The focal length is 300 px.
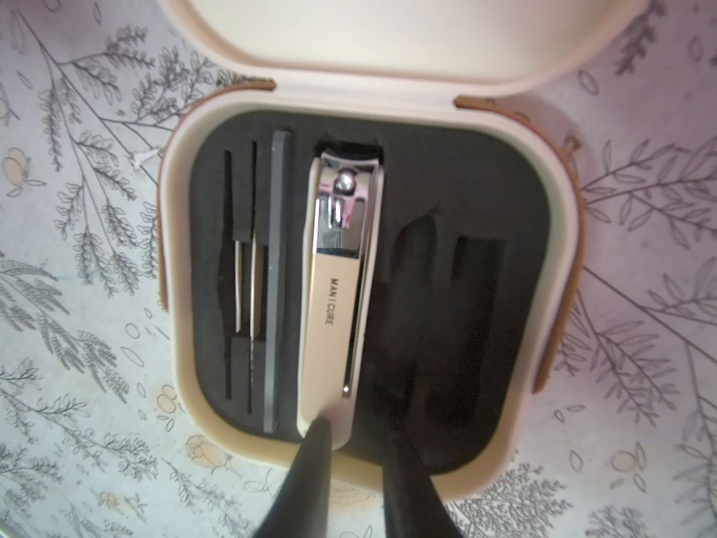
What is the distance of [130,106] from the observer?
98 millimetres

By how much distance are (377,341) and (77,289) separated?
124 mm

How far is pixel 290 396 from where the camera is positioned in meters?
0.102

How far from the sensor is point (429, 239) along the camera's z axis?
85mm

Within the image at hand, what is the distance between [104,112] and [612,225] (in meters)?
0.162

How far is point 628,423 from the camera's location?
99mm

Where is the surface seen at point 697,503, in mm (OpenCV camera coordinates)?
(113, 72, 102)

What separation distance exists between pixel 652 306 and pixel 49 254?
0.694ft

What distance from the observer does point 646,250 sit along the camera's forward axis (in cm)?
8.5

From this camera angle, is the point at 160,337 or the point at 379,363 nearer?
the point at 379,363

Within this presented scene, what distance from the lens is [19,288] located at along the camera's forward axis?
0.126m

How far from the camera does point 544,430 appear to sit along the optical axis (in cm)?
10.5

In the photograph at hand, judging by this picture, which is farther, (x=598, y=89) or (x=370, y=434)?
(x=370, y=434)

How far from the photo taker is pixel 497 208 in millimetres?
79

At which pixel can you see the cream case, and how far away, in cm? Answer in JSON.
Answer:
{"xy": [174, 280], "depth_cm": 9.5}

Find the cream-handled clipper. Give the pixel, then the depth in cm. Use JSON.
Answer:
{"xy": [334, 303], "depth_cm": 8.7}

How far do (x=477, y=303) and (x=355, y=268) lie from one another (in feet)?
0.121

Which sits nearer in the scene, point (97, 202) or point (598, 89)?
point (598, 89)

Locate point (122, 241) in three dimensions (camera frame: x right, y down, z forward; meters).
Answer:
(-0.089, -0.009, 0.112)
